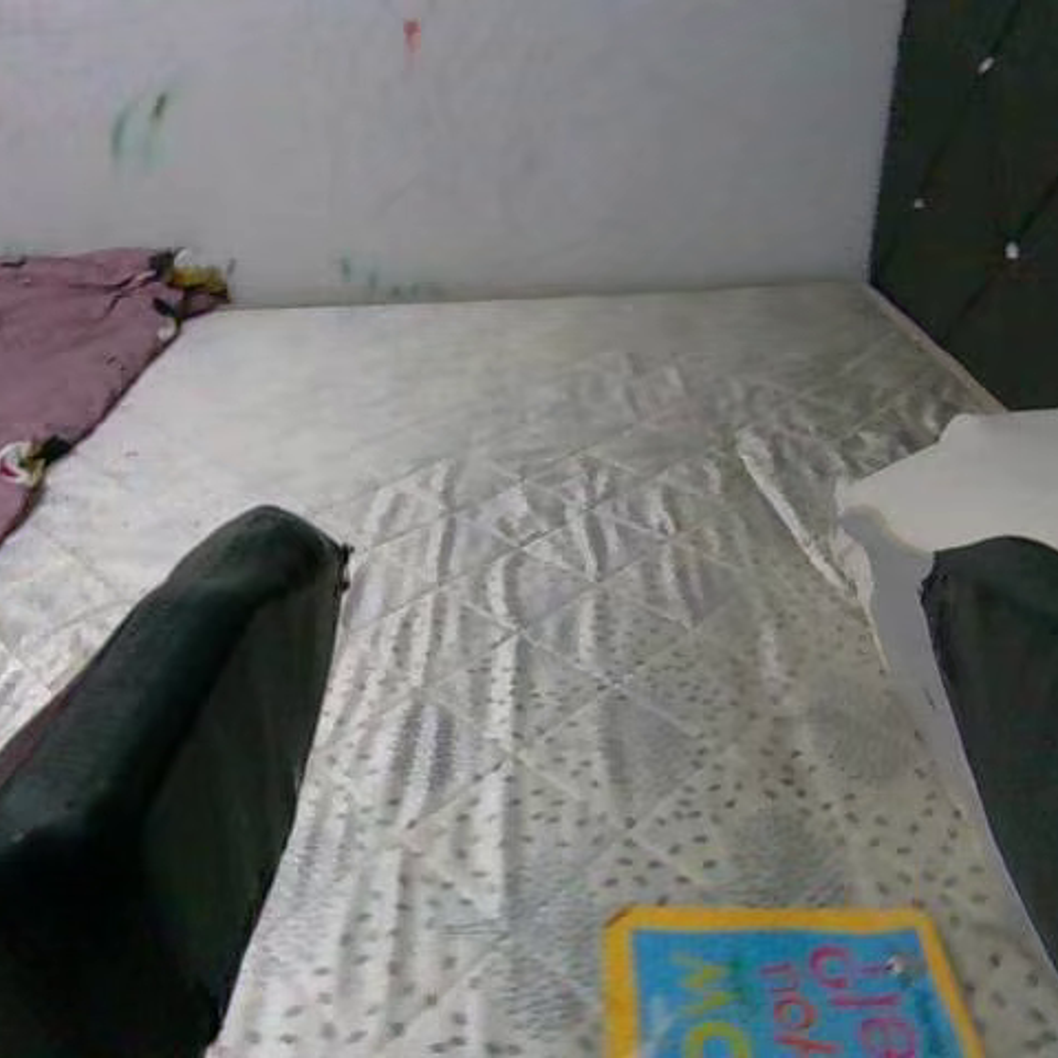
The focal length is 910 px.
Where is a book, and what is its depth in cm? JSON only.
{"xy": [783, 988], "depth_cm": 48.1}
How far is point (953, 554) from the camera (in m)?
0.103
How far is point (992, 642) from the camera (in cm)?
9.0
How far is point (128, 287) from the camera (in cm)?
139.3
